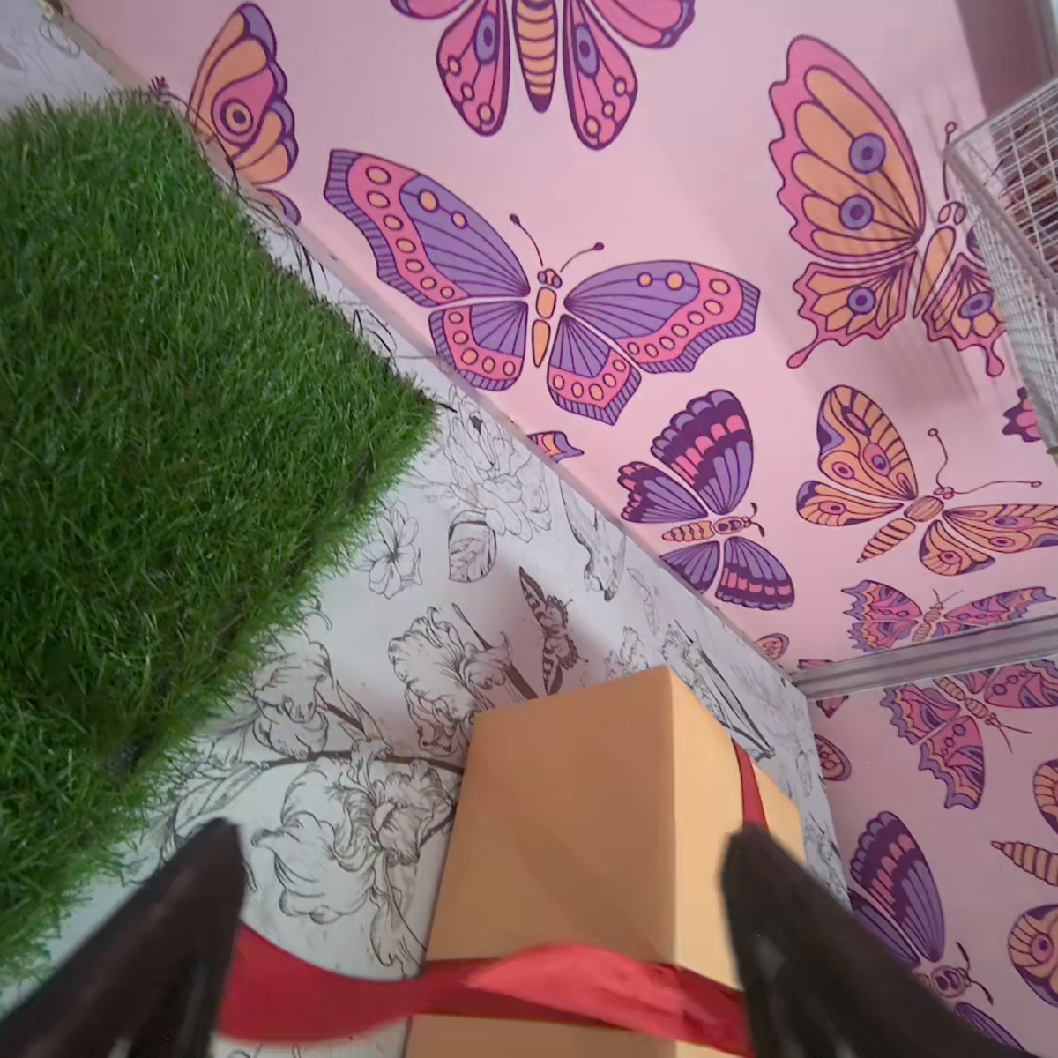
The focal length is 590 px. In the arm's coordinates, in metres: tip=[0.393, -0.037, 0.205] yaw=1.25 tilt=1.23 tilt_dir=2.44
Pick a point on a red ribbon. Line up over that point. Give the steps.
Red ribbon: pixel (290, 1001)
Going straight down, the gripper lands at: (90, 906)
Error right in the image ~ 0.084 m
Error up in the image ~ -0.029 m
Image right, in the arm's axes = (cos(yaw), sin(yaw)) = (cos(1.25), sin(1.25)) = (0.315, 0.949)
Image up, in the arm's axes = (-sin(yaw), cos(yaw)) = (-0.949, 0.315)
Move = error right * image right + error up * image up = 0.084 * (0.315, 0.949) + (-0.029) * (-0.949, 0.315) = (0.054, 0.071) m
Goal = tip + move = (0.393, -0.037) + (0.054, 0.071) = (0.447, 0.034) m
Length of the move = sqrt(0.054**2 + 0.071**2) = 0.089 m
Lined up before the move (within 0.02 m)? 0.089 >= 0.02, so no
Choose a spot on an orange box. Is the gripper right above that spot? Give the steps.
Orange box: pixel (596, 824)
Going straight down, the gripper lands at: (90, 906)
Error right in the image ~ 0.170 m
Error up in the image ~ 0.032 m
Image right, in the arm's axes = (cos(yaw), sin(yaw)) = (cos(1.25), sin(1.25)) = (0.315, 0.949)
Image up, in the arm's axes = (-sin(yaw), cos(yaw)) = (-0.949, 0.315)
Move = error right * image right + error up * image up = 0.170 * (0.315, 0.949) + 0.032 * (-0.949, 0.315) = (0.023, 0.171) m
Goal = tip + move = (0.393, -0.037) + (0.023, 0.171) = (0.416, 0.134) m
Length of the move = sqrt(0.023**2 + 0.171**2) = 0.173 m
Lined up (within 0.02 m)? 0.173 >= 0.02, so no
